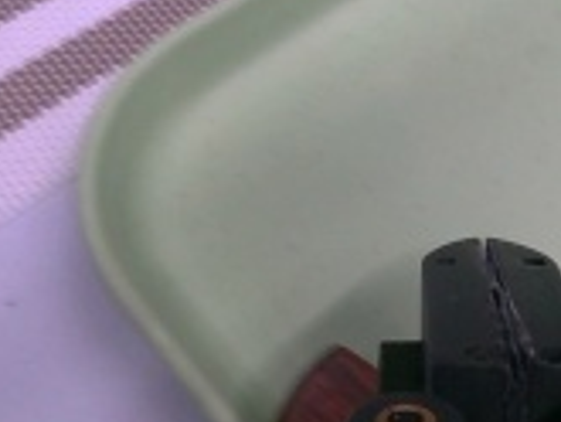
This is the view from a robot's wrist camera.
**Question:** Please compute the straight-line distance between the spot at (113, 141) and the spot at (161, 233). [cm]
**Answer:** 1.8 centimetres

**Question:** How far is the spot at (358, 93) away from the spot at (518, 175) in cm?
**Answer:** 3.4 centimetres

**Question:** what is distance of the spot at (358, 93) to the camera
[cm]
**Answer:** 14.2 centimetres

